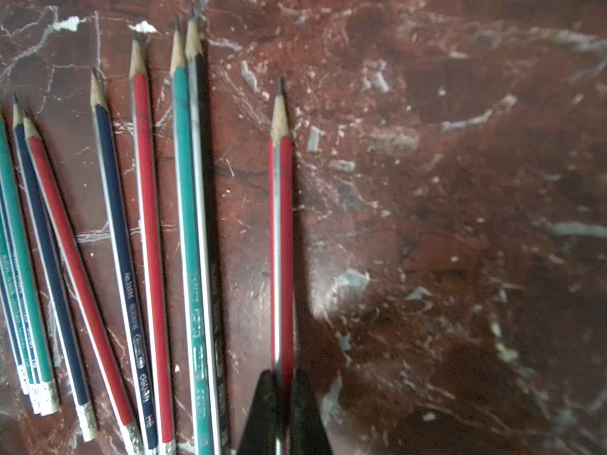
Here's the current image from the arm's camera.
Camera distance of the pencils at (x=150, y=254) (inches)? 4.8in
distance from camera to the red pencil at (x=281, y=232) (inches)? 3.7in
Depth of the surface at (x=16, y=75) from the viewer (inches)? 6.0in
